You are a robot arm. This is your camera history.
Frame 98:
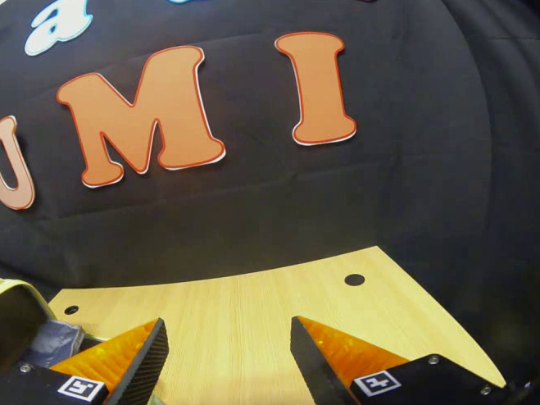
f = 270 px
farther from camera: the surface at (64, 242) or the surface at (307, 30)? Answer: surface at (64, 242)
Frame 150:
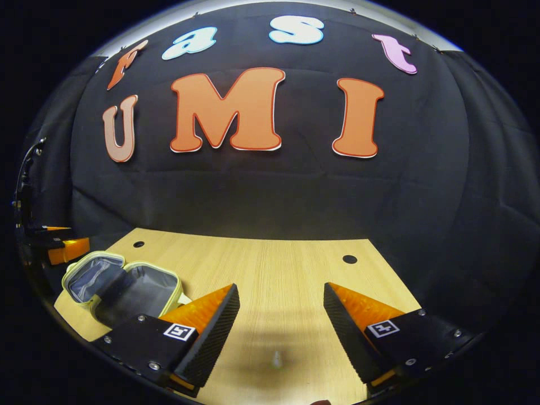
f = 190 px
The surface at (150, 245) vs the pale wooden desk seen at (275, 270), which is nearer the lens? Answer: pale wooden desk seen at (275, 270)
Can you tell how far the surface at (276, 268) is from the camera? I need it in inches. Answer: 20.0
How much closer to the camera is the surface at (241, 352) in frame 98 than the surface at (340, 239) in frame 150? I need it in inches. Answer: 9.2
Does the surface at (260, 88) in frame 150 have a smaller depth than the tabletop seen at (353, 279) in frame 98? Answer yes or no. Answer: Yes.
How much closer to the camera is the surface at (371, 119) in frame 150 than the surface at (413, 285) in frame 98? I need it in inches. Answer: 4.8
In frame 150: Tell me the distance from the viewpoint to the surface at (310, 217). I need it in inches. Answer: 24.4
